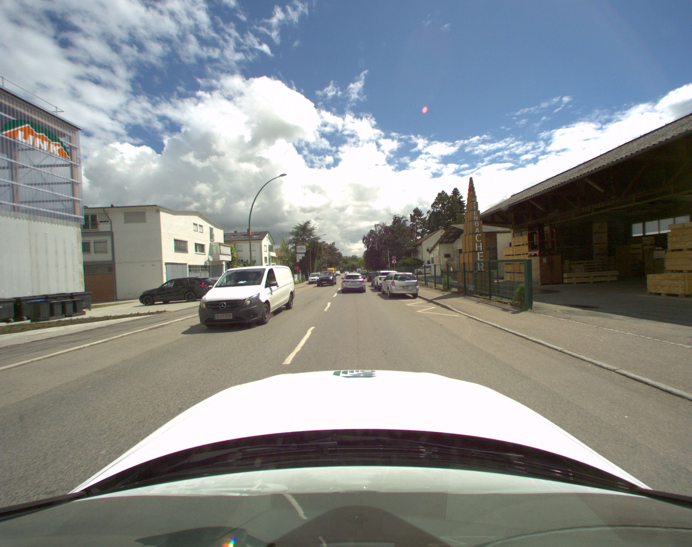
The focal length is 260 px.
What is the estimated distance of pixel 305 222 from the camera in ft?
204

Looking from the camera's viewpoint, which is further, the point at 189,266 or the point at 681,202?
the point at 189,266

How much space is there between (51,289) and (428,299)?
2296cm

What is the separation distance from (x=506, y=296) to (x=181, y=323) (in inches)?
493

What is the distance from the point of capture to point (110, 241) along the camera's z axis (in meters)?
27.7

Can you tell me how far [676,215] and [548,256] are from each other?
36.9 ft

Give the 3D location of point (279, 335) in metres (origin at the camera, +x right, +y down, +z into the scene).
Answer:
(-1.77, 1.56, 6.42)

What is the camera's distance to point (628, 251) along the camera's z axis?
20.4 metres

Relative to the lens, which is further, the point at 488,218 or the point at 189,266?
the point at 189,266

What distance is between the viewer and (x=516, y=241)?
20841mm

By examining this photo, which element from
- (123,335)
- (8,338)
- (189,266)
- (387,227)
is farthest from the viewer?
(387,227)

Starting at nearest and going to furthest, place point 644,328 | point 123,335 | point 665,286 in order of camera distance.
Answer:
point 644,328
point 123,335
point 665,286

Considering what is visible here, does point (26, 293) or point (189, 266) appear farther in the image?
point (189, 266)

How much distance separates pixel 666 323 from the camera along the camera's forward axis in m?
6.18

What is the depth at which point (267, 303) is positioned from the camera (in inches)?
324

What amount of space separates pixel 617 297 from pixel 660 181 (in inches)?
255

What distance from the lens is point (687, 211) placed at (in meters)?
17.2

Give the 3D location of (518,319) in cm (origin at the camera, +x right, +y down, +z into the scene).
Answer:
(488, 136, 755)

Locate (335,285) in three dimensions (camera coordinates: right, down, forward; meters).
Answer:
(-1.72, 1.48, 29.91)

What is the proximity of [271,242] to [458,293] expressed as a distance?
61.6 meters

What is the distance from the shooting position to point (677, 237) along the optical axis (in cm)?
1064

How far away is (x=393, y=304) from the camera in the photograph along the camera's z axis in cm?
1217

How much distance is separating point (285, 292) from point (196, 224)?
3075cm
